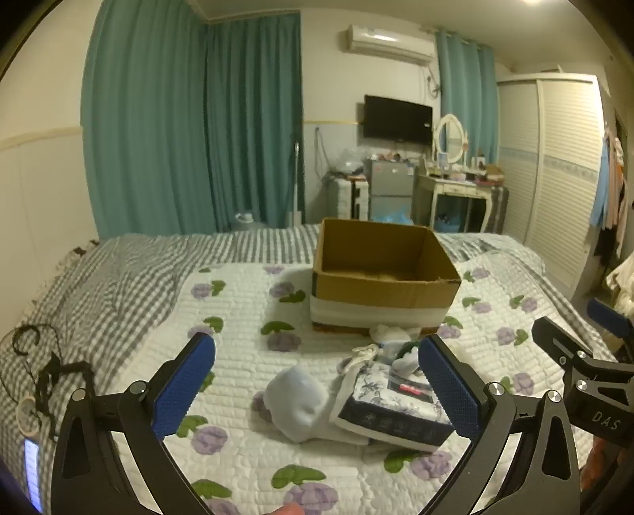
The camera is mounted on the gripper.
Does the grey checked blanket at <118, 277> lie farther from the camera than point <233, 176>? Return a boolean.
False
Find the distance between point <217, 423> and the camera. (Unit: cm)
Maybe 23.4 cm.
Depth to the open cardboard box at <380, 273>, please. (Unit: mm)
Roughly 500 mm from the viewpoint.
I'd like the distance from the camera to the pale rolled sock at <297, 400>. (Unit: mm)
The pale rolled sock at <297, 400> sits about 226 mm away.
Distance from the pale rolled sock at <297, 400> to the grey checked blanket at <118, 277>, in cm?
Close to 49.6 cm.
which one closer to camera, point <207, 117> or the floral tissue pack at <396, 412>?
Should be the floral tissue pack at <396, 412>.
